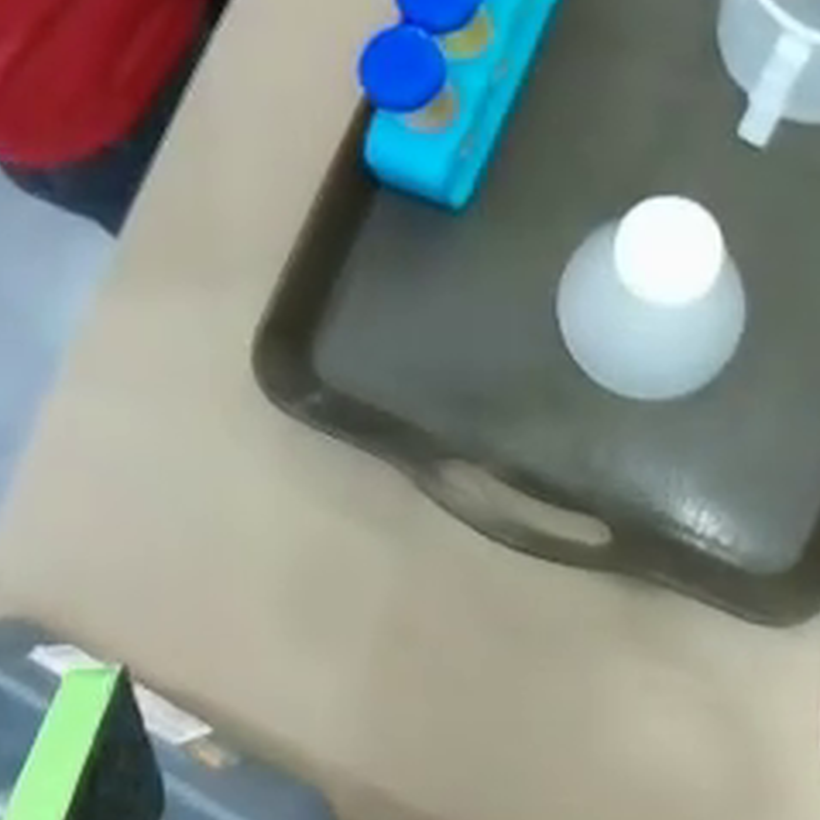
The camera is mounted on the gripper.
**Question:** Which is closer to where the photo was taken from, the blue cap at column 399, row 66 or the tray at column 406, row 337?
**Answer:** The blue cap.

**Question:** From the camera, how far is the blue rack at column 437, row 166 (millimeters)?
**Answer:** 541 millimeters.

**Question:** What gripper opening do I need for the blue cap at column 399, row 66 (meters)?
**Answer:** 0.034 meters.

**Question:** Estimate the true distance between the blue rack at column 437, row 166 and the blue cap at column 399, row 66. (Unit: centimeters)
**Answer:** 6.6 centimeters.

